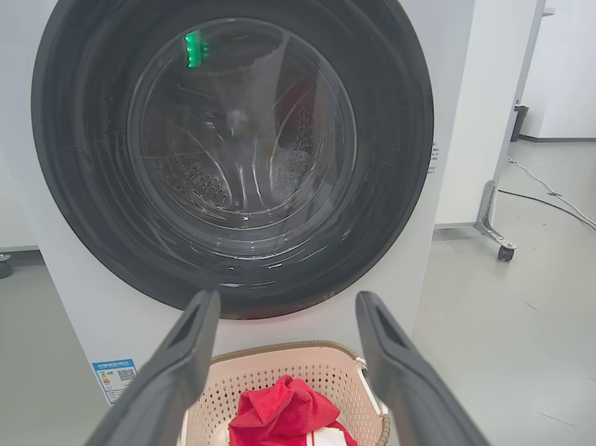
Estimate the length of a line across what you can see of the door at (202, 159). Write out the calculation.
True span ≈ 43.8 cm
Endpoints: (39, 159), (428, 159)
Apparent span = 428 - 39 = 389 px
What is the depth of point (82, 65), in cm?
34.1
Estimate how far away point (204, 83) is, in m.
0.41
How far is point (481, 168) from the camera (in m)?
1.08
